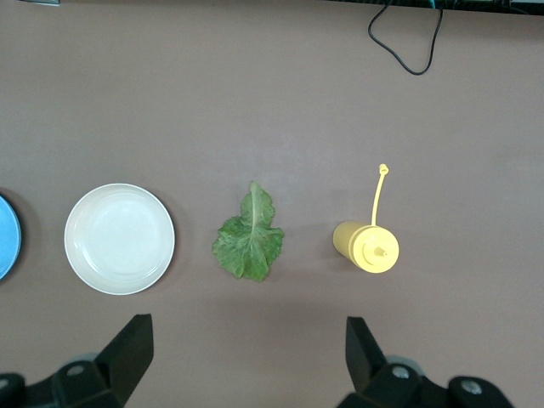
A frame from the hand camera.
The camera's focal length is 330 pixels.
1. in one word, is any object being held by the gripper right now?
no
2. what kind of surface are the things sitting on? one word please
table
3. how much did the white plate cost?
i can't tell the plate's price from a photo.
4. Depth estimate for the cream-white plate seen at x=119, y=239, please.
59.5 centimeters
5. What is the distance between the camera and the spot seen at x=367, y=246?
42.8 centimeters
